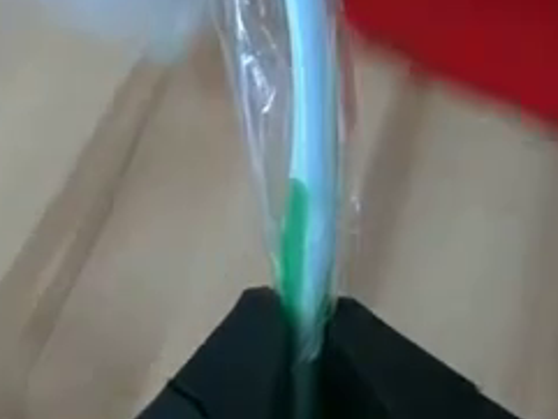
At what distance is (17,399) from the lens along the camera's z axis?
231mm

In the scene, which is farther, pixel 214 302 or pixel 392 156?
pixel 392 156

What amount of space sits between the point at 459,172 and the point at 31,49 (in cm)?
17.7

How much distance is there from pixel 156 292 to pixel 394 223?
9.6 centimetres

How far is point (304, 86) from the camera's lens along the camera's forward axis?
11.1 cm

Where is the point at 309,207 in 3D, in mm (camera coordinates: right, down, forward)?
(4, 0, 109)

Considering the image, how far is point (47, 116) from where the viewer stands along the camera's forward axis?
27.4cm

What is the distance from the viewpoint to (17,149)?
26.6 cm

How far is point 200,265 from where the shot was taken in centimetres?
26.4

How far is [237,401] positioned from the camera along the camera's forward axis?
7.3 cm

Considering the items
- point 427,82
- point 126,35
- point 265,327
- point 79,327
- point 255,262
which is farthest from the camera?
point 427,82

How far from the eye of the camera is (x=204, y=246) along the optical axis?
26.8 centimetres

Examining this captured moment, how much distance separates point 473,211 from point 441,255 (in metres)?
0.026

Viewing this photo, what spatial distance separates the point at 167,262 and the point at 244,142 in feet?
0.192

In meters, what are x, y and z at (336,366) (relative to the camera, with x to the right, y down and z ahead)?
(0.007, 0.019, 0.090)

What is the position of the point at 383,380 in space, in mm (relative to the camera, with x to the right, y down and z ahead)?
(11, 18, 79)

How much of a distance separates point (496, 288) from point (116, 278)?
0.466 ft

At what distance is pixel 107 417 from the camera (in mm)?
235

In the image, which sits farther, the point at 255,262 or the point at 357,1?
the point at 357,1

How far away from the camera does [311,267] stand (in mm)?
106

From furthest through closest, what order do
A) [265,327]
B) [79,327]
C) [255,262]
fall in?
1. [255,262]
2. [79,327]
3. [265,327]

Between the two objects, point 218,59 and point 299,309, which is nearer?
point 299,309
